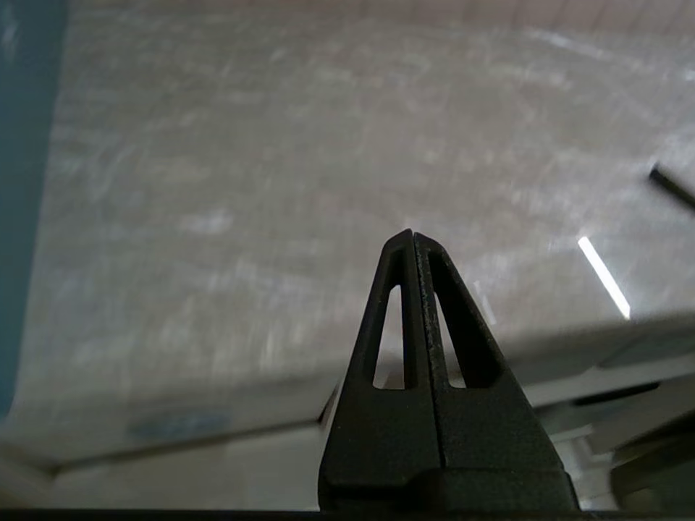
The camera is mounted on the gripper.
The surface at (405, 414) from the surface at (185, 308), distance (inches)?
Approximately 11.2 in
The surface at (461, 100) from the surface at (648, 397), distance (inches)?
Approximately 33.3 in
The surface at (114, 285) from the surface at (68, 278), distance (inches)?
Approximately 1.2 in
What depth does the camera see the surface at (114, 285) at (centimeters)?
Approximately 33.5 cm
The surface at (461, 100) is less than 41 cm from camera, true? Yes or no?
No
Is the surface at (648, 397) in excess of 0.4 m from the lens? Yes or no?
Yes
